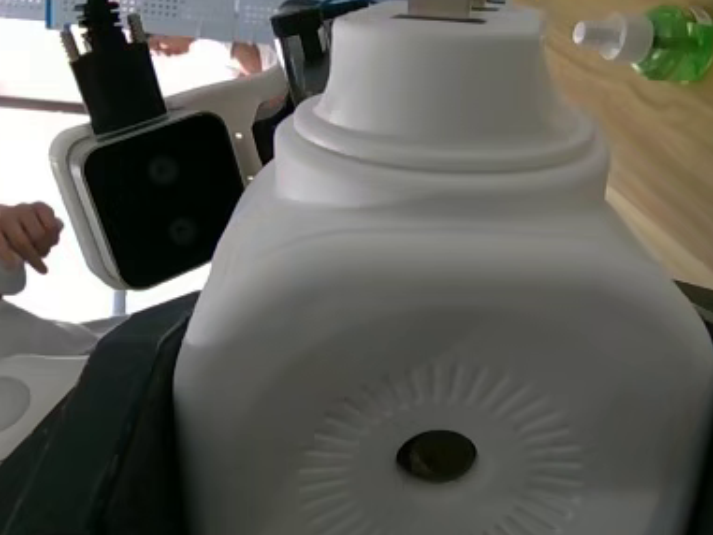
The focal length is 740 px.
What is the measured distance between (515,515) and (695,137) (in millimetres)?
432

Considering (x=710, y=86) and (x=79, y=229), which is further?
(x=710, y=86)

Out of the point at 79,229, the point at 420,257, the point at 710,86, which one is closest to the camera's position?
the point at 420,257

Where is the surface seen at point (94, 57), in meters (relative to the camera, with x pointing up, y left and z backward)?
(0.052, 0.065, -0.178)

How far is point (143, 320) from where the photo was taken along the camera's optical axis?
8.5 cm

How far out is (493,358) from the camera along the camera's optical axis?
7.2 cm

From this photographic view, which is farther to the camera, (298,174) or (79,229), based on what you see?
(79,229)

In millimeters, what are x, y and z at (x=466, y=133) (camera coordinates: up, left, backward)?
(13, -11, -71)

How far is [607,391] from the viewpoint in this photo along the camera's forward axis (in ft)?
0.24

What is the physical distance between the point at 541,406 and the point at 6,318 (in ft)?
3.05

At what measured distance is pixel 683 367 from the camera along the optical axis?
0.236 ft

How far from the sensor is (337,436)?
7.6cm

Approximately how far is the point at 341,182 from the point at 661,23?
41.8cm

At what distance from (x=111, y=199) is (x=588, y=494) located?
14.3 cm

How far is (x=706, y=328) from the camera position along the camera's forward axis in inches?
2.97

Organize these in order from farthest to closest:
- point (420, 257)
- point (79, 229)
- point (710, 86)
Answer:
point (710, 86) > point (79, 229) > point (420, 257)

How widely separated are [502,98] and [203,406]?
43mm

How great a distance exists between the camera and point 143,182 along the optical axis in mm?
186

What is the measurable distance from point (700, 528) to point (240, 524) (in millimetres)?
51

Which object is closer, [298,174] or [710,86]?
[298,174]

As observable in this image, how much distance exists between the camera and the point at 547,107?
7.4 centimetres

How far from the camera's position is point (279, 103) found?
0.20 meters

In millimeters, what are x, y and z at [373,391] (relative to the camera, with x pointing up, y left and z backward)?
(-12, -2, -74)
